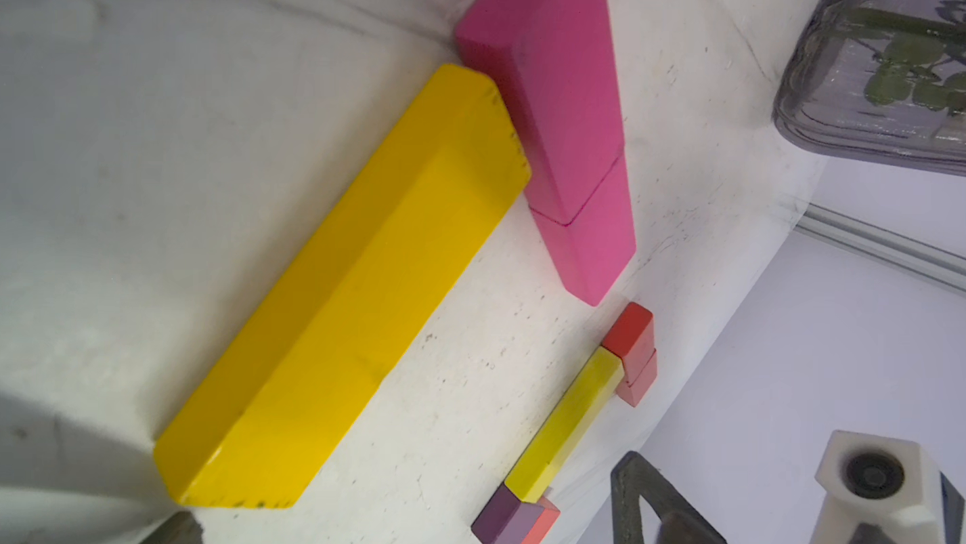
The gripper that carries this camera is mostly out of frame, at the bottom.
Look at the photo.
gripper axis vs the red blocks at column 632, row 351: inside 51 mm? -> no
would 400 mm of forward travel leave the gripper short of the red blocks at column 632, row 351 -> no
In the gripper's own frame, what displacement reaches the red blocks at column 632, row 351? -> right by 110 mm, down by 60 mm, forward by 147 mm
